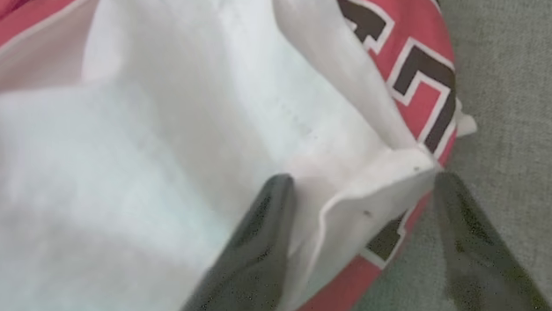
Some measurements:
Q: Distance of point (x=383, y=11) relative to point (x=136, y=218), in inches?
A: ~3 inches
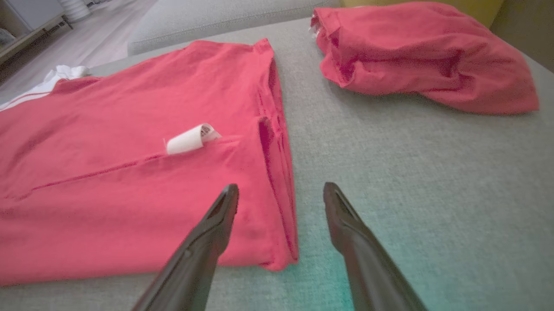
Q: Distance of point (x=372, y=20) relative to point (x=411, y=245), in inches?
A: ~7 inches
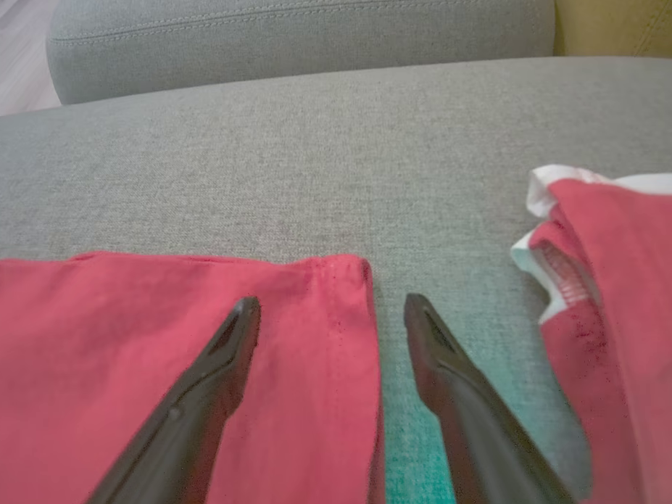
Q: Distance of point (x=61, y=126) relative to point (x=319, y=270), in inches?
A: ~8 inches
